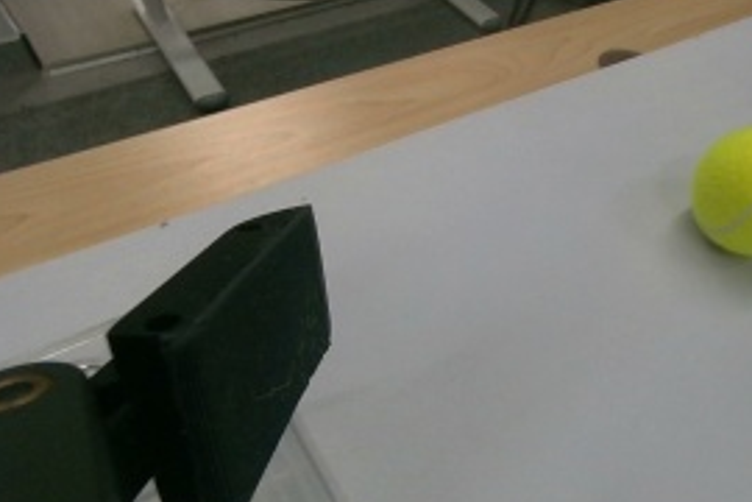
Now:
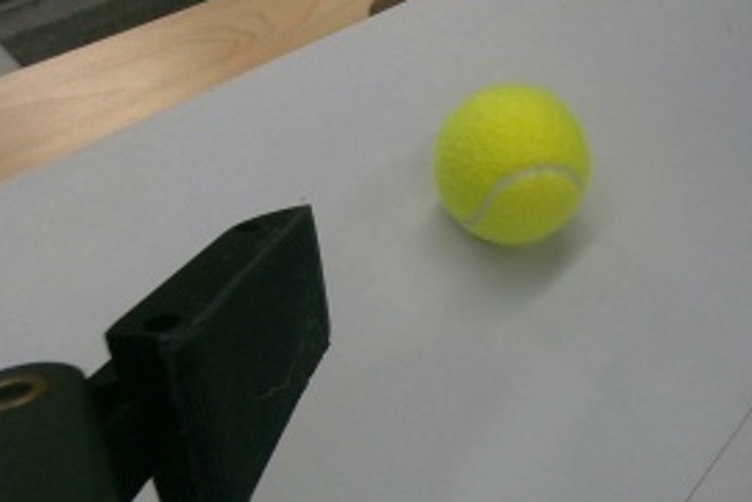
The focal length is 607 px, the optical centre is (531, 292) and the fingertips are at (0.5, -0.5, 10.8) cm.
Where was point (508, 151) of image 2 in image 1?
out of view
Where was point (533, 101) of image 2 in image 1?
out of view
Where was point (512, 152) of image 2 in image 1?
out of view
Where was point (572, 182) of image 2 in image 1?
out of view
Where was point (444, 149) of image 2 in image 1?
[710, 168]
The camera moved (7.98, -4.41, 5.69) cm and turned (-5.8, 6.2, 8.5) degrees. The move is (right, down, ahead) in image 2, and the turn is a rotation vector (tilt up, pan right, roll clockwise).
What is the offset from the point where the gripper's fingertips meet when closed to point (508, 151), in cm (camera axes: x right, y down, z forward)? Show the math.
In image 1: out of view, so can't triangulate
Depth by eye ≈ 22.9 cm
Right of the camera = (x − centre x) × depth / focal length = (508 − 531) × 22.9 / 607 = -0.9 cm
Down from the camera = (y − centre y) × depth / focal length = (151 − 292) × 22.9 / 607 = -5.3 cm
From the fingertips = (right, down, depth) − fingertips = (-0.9, -5.3, 22.9) − (0.5, -0.5, 10.8) = (-1.4, -4.8, 12.1) cm
Is that point where the fingertips would close? no
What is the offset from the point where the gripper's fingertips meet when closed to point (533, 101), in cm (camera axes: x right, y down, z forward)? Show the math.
In image 1: out of view, so can't triangulate
Depth by eye ≈ 23.7 cm
Right of the camera = (x − centre x) × depth / focal length = (533 − 531) × 23.7 / 607 = 0.1 cm
Down from the camera = (y − centre y) × depth / focal length = (101 − 292) × 23.7 / 607 = -7.5 cm
From the fingertips = (right, down, depth) − fingertips = (0.1, -7.5, 23.7) − (0.5, -0.5, 10.8) = (-0.4, -7.0, 12.9) cm
Is that point where the fingertips would close? no
